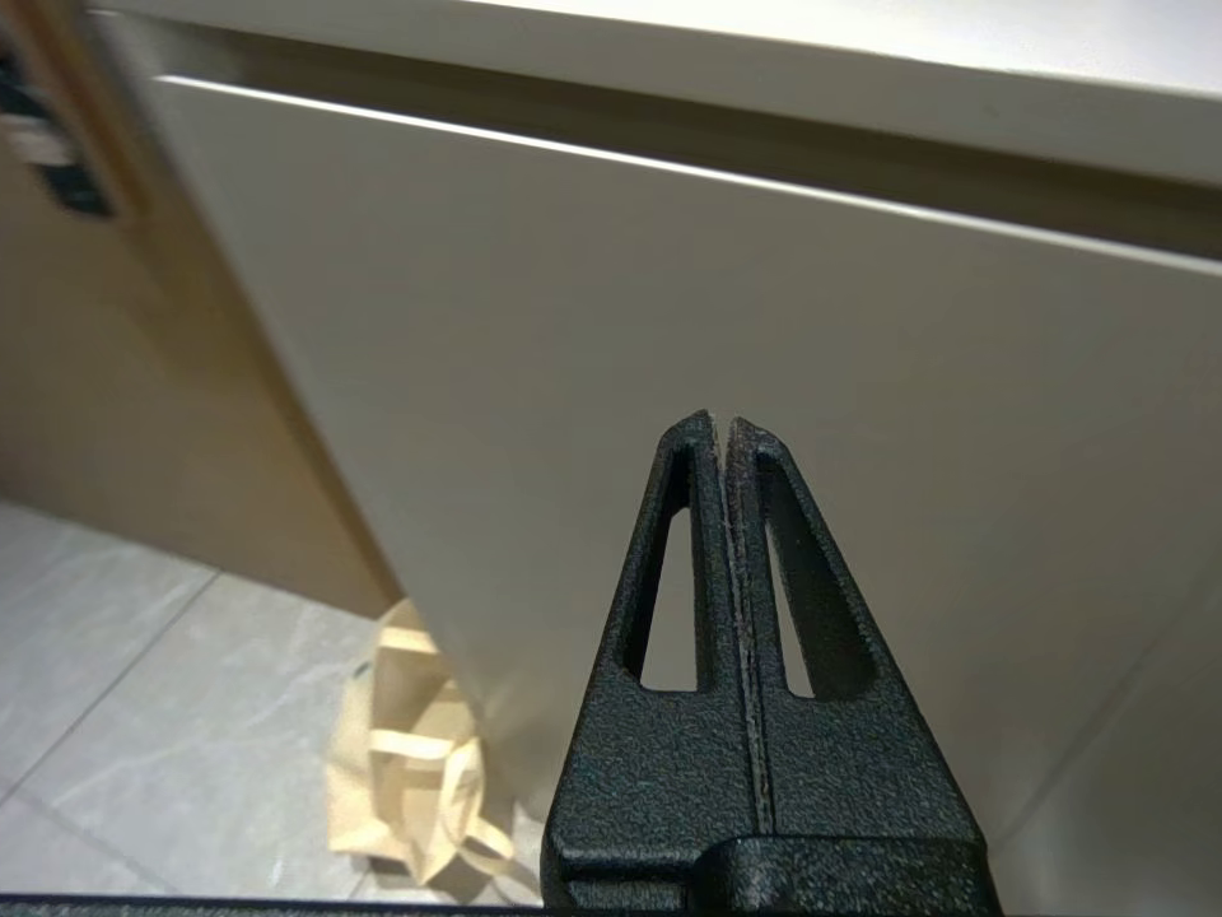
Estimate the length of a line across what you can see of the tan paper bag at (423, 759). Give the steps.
True size ≈ 17.2 cm
Edges: (328, 801), (478, 736)
Apparent size = √((478 - 328)² + (801 - 736)²) = 163 px
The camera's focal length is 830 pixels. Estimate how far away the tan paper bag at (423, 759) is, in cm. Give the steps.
Distance = focal length · true size / apparent size = 830 · 17.2 / 163 = 87.6 cm
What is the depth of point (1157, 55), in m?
0.233
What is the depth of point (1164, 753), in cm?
44.2
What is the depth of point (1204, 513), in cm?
31.9
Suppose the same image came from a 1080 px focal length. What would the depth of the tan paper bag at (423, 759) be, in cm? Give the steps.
Distance = focal length · true size / apparent size = 1080 · 17.2 / 163 = 114.0 cm
